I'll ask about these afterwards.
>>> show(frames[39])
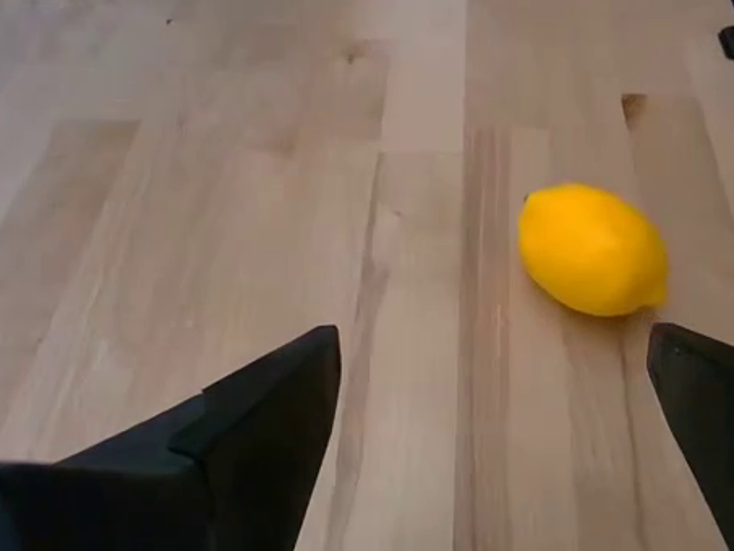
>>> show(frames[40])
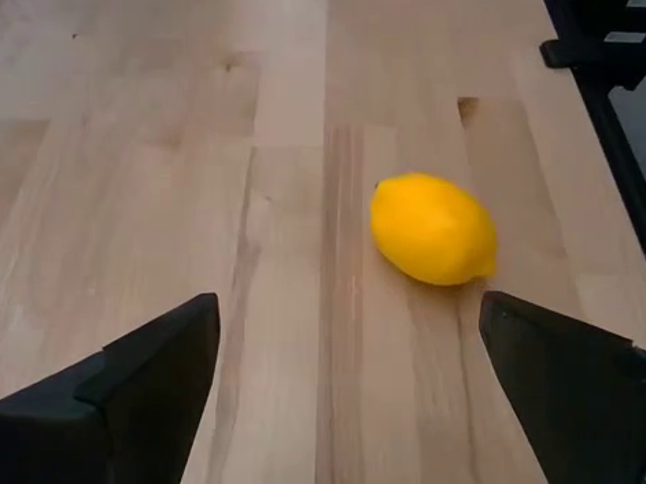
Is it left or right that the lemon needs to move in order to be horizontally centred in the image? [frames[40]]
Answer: Left
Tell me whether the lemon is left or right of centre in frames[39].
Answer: Right
